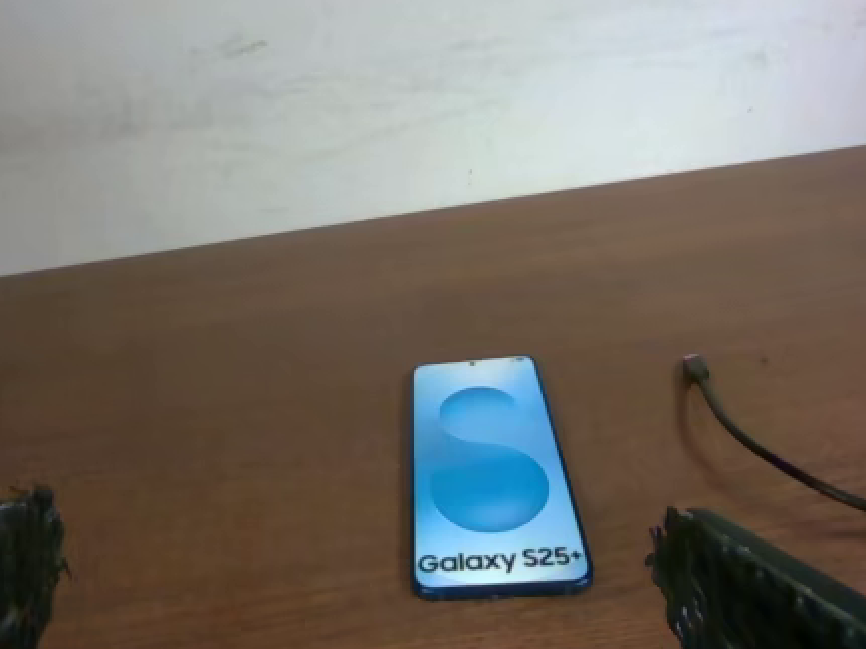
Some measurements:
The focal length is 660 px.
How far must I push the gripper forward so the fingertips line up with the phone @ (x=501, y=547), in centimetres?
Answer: Approx. 13.9 centimetres
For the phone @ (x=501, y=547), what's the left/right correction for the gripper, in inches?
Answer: Right 2.3 inches
